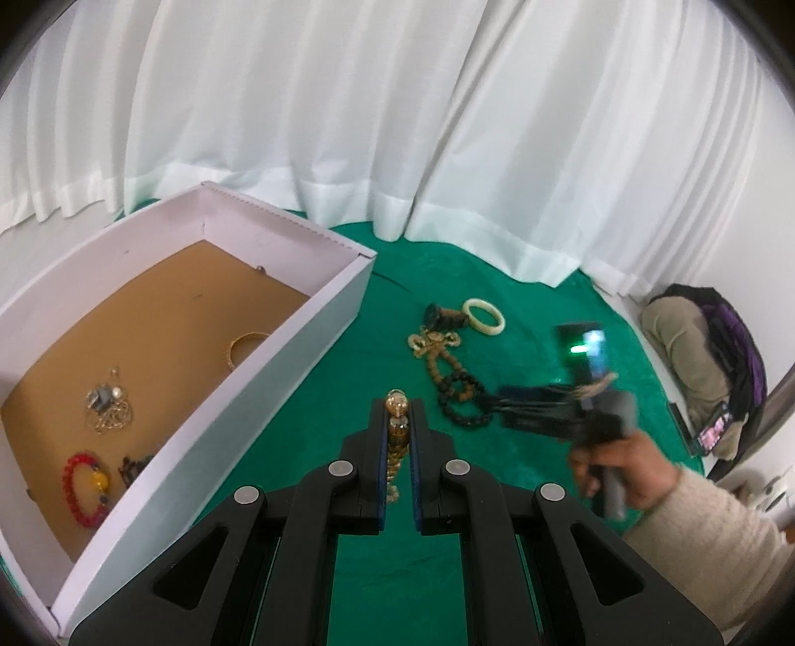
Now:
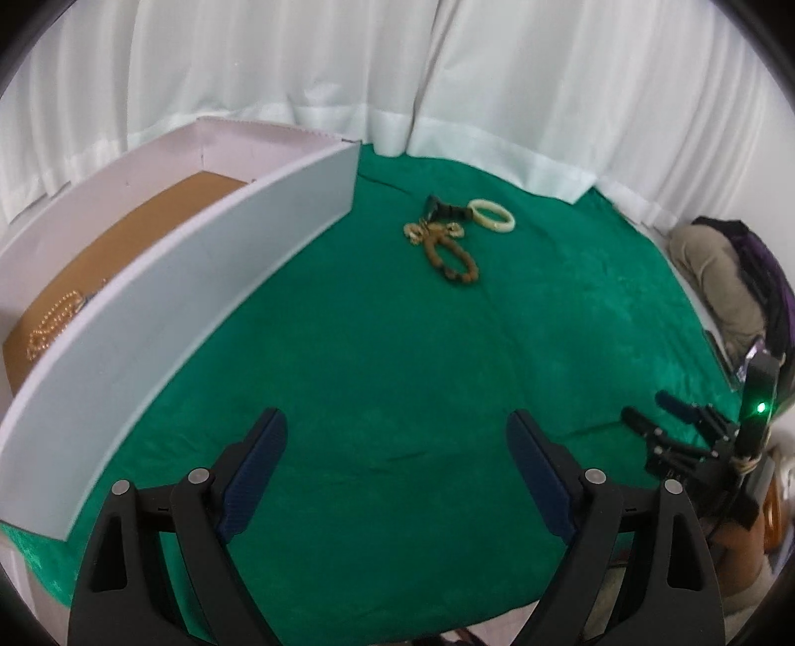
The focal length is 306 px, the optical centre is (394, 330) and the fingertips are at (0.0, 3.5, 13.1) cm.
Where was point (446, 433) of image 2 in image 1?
[450, 539]
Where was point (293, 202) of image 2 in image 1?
[315, 332]
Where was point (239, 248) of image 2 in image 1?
[269, 386]
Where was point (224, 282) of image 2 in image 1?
[254, 416]
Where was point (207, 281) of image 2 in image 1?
[243, 421]
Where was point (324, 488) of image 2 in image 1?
[361, 588]
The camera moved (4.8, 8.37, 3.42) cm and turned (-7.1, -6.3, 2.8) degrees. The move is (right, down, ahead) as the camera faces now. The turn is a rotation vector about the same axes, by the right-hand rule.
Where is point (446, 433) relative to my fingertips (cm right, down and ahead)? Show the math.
Same point in image 1: (450, 539)
Lens distortion: too large to triangulate
Depth by eye ≈ 20.7 cm
Right of the camera ≈ 3.7 cm
Down from the camera ≈ 7.3 cm
From the fingertips = (right, down, depth) - fingertips = (3.7, 7.3, 20.7) - (0.0, 3.5, 13.1) = (3.7, 3.8, 7.6) cm
Between the fingers? no
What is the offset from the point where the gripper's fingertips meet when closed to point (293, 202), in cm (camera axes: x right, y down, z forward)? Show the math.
Same point in image 1: (315, 332)
Lens distortion: too large to triangulate
Depth by eye ≈ 24.7 cm
Right of the camera ≈ -9.1 cm
Down from the camera ≈ -11.4 cm
From the fingertips = (right, down, depth) - fingertips = (-9.1, -11.4, 24.7) - (0.0, 3.5, 13.1) = (-9.1, -14.9, 11.6) cm
Between the fingers? no
